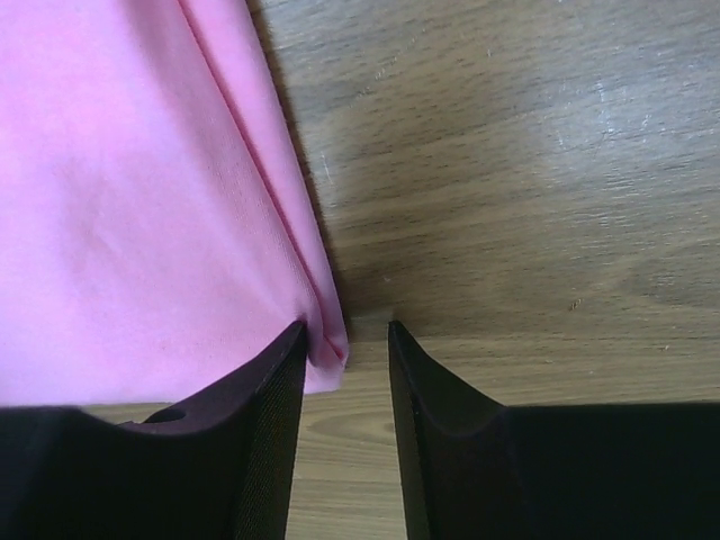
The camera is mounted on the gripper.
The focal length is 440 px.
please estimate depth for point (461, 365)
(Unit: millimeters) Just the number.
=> 155
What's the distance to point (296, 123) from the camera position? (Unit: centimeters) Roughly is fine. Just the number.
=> 11
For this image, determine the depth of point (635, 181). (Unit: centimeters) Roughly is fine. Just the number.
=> 11
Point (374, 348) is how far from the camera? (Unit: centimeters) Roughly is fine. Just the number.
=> 16
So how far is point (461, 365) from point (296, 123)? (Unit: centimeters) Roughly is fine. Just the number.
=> 10
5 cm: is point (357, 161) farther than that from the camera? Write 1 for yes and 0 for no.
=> 1
